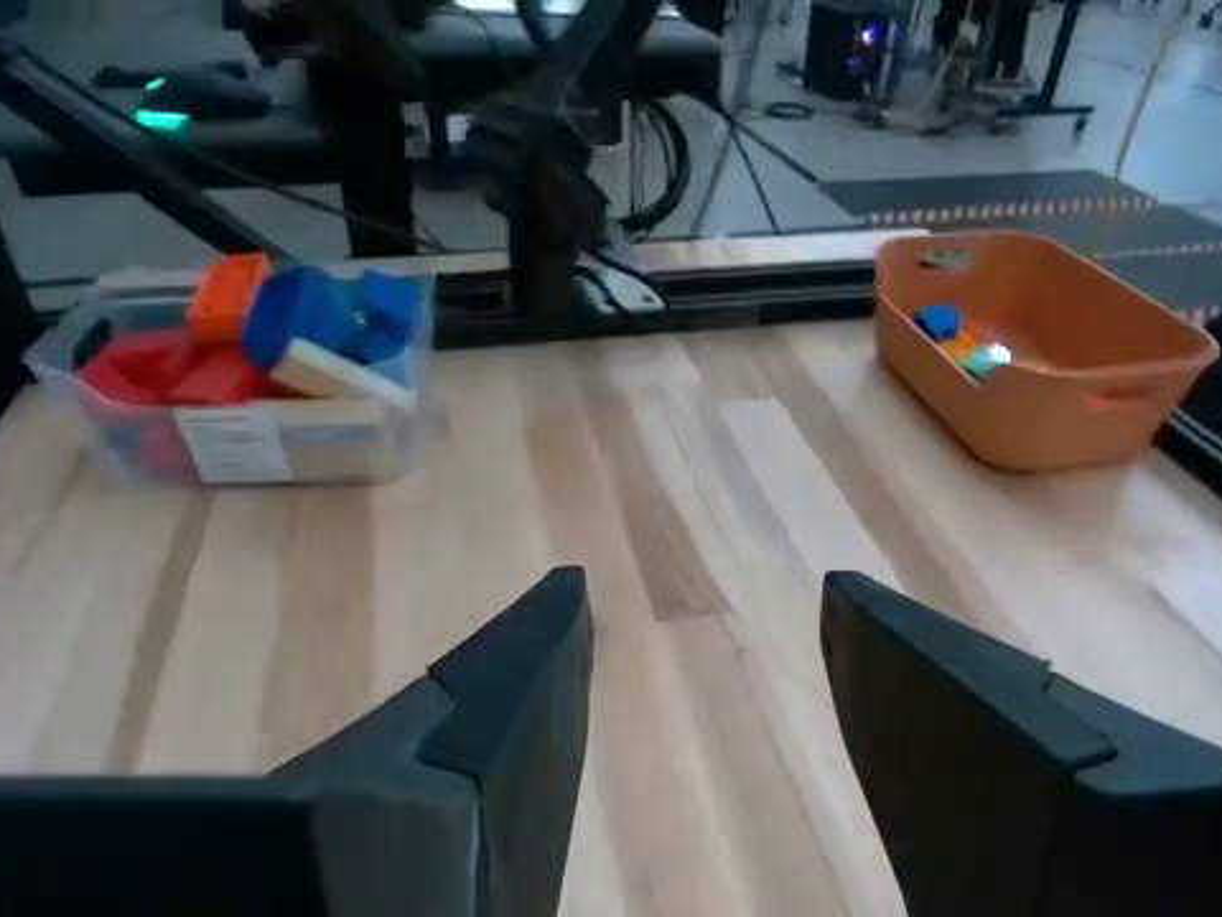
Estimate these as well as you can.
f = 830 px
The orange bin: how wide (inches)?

8.4 inches.

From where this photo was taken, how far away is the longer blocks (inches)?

18.3 inches.

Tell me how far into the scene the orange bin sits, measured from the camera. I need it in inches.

17.9 inches.

